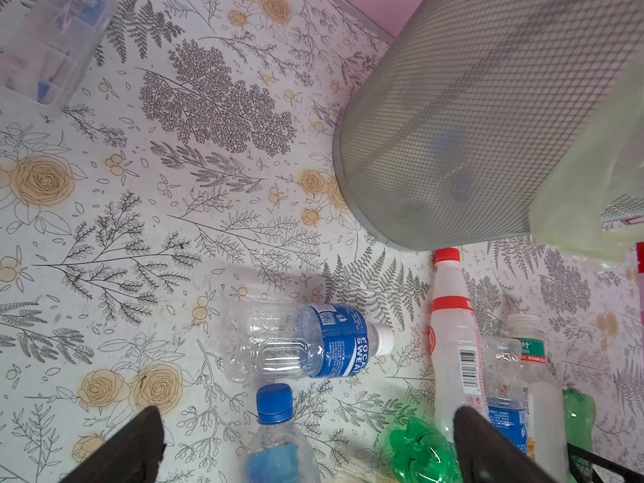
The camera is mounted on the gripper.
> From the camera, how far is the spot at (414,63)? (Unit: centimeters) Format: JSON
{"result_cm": 24.1}
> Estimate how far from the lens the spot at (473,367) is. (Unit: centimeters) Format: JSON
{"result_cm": 32.8}
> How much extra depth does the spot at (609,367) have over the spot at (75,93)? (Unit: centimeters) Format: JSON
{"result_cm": 30.5}
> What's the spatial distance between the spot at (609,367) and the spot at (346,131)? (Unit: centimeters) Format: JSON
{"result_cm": 63.9}
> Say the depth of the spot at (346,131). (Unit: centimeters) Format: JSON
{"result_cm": 34.1}
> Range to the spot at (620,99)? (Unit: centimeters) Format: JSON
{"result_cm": 12.9}
